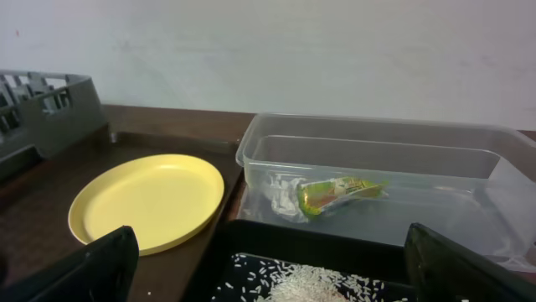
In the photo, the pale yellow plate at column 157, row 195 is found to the left of the gripper.
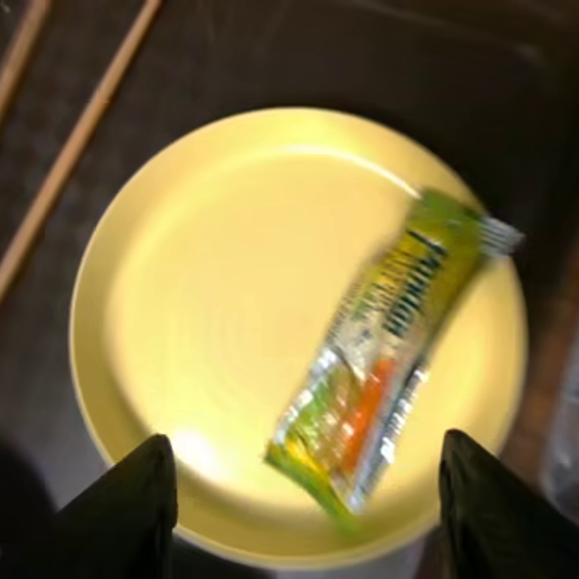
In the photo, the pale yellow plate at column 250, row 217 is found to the left of the gripper.
